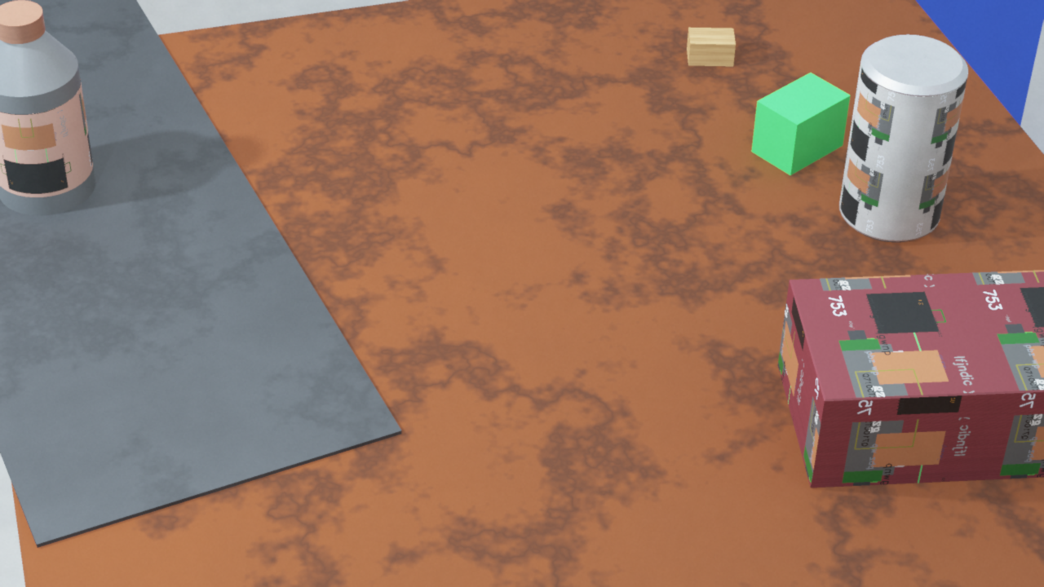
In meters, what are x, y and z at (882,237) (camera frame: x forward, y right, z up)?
(1.286, 0.233, 0.036)

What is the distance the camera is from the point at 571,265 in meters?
1.268

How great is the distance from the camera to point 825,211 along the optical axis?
1.316 metres

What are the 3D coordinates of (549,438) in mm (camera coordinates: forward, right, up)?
(1146, 16, -84)

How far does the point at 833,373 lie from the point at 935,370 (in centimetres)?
5.7

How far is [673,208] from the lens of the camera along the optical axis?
1.315m

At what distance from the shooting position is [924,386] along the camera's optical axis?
3.558 ft

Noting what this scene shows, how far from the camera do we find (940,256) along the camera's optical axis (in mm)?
1281

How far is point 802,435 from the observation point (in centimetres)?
113.3

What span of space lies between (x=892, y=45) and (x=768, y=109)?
0.374 feet

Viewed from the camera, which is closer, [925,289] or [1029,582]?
[1029,582]

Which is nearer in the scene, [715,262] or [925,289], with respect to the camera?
[925,289]

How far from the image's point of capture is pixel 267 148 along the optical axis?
4.457 ft

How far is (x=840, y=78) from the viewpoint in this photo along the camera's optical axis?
1437 mm

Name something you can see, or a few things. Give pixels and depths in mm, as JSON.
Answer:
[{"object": "can", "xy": [902, 137], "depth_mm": 1234}, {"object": "bottle", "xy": [41, 118], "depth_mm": 1246}]

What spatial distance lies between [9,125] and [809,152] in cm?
52.7

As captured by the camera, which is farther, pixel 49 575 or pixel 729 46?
pixel 729 46

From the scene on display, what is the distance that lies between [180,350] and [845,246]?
0.430m
